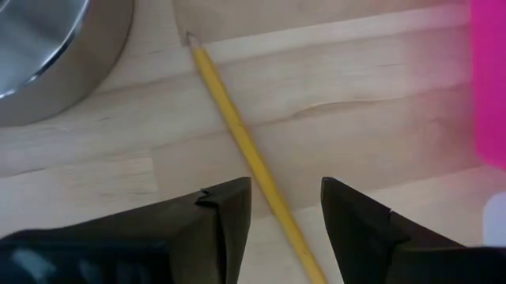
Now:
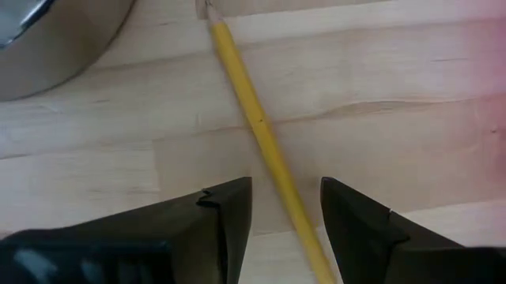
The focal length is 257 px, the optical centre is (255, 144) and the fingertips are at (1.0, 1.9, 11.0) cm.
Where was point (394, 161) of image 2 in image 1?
[354, 150]
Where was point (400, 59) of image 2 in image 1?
[350, 67]
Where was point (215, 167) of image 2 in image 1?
[204, 167]
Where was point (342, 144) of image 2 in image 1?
[310, 140]
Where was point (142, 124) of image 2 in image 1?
[140, 135]
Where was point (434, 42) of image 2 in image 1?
[376, 52]
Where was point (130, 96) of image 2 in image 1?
[128, 113]
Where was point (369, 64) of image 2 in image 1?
[324, 72]
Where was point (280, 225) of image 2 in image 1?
[261, 213]
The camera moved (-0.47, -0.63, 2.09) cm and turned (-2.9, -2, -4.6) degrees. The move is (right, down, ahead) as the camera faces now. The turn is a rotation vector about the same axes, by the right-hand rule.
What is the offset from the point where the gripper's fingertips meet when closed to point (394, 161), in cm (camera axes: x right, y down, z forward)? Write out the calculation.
In image 1: (354, 150)
Lens distortion: small
With the camera's turn undone = (354, 150) rotated by (2.9, 2, 4.6) degrees = (364, 145)
Disparity in x = 364 - 394 = -30 px
Pixels from centre = 364 - 255 = 109 px
Depth = (focal length * move right - pixels from centre * move ahead) / disparity = (257 * (-0.47) - 109 * 2.09) / (-30) = (-120.79 - 227.81) / (-30) = -348.6 / (-30) = 11.6 cm
Right of the camera = (x - centre x) * depth / focal length = (394 - 255) * 11.6 / 257 = 6.3 cm
Down from the camera = (y - centre y) * depth / focal length = (161 - 144) * 11.6 / 257 = 0.8 cm
Offset = (right, down, depth) - fingertips = (6.3, 0.8, 11.6) - (1.0, 1.9, 11.0) = (5.3, -1.1, 0.6) cm
Is that point where the fingertips would close? no
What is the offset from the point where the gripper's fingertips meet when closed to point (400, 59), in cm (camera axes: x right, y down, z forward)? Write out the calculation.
In image 1: (350, 67)
Lens distortion: small
With the camera's turn undone = (350, 67) rotated by (2.9, 2, 4.6) degrees = (369, 60)
Disparity in x = 369 - 400 = -31 px
Pixels from centre = 369 - 255 = 114 px
Depth = (focal length * move right - pixels from centre * move ahead) / disparity = (257 * (-0.47) - 114 * 2.09) / (-31) = (-120.79 - 238.26) / (-31) = -359.05 / (-31) = 11.6 cm
Right of the camera = (x - centre x) * depth / focal length = (400 - 255) * 11.6 / 257 = 6.5 cm
Down from the camera = (y - centre y) * depth / focal length = (59 - 144) * 11.6 / 257 = -3.8 cm
Offset = (right, down, depth) - fingertips = (6.5, -3.8, 11.6) - (1.0, 1.9, 11.0) = (5.5, -5.7, 0.6) cm
Is that point where the fingertips would close? no
